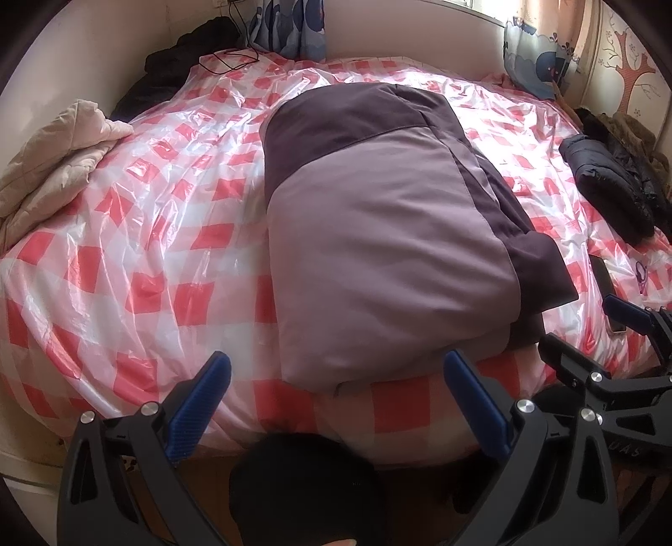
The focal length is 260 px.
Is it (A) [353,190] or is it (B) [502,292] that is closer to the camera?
(B) [502,292]

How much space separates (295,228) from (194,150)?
0.48m

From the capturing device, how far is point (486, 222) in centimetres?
15.5

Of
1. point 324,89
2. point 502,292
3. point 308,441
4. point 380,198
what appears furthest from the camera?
point 324,89

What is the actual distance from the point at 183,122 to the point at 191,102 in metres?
0.13

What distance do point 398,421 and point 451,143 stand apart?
261 mm

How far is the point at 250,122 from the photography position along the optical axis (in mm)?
561

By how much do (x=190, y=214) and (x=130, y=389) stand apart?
0.28 meters

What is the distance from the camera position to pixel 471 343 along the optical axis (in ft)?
0.63

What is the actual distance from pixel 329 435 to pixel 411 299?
0.15 metres

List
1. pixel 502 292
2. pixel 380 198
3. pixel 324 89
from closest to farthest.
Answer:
pixel 502 292, pixel 380 198, pixel 324 89

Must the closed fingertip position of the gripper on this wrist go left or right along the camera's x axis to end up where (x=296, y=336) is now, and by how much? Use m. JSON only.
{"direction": "left", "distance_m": 0.028}

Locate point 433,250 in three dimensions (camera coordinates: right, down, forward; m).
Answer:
(0.061, -0.020, 0.155)

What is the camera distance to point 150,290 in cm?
25.7

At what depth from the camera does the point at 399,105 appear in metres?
0.21

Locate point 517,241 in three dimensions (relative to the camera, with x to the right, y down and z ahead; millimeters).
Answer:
(131, -30, 153)

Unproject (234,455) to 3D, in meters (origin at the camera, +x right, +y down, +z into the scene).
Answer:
(-0.110, 0.187, 0.219)

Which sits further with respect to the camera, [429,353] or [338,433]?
[338,433]

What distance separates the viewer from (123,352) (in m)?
0.20

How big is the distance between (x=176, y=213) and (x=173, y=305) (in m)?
0.18

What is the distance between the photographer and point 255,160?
0.45 m

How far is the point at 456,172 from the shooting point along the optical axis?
17.7 centimetres

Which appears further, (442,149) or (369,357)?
(442,149)

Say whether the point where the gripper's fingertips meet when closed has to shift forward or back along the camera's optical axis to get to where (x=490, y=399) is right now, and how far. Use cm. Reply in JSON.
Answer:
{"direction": "back", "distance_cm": 5.8}

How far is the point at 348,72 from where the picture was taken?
723 mm

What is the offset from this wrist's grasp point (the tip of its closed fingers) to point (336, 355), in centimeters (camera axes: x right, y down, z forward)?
(0.0, 1.3, 3.3)

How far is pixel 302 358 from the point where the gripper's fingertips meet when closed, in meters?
0.05
